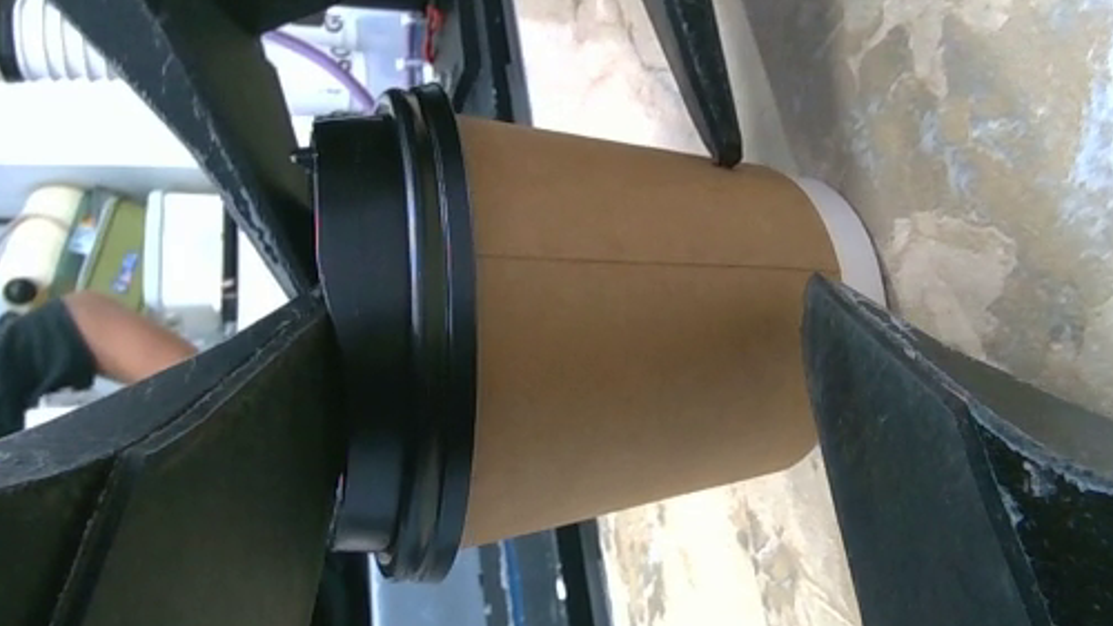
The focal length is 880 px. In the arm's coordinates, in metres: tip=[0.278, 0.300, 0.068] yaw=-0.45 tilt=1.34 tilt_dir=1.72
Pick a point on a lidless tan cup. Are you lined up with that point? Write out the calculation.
Lidless tan cup: pixel (599, 362)
Where the gripper would land if lowered straight down: (876, 284)
Error right in the image ~ 0.009 m (measured parallel to the ground, though from here the point appears left of the landing spot)
Error up in the image ~ -0.010 m
Image right, in the arm's axes = (cos(yaw), sin(yaw)) = (cos(-0.45), sin(-0.45)) = (0.900, -0.435)
Image up, in the arm's axes = (-sin(yaw), cos(yaw)) = (0.435, 0.900)
Move = error right * image right + error up * image up = 0.009 * (0.900, -0.435) + (-0.010) * (0.435, 0.900) = (0.004, -0.013) m
Goal = tip + move = (0.278, 0.300) + (0.004, -0.013) = (0.282, 0.287) m
Distance to move = sqrt(0.004**2 + (-0.013)**2) = 0.014 m
Lined up (within 0.02 m)? 0.014 < 0.02, so yes
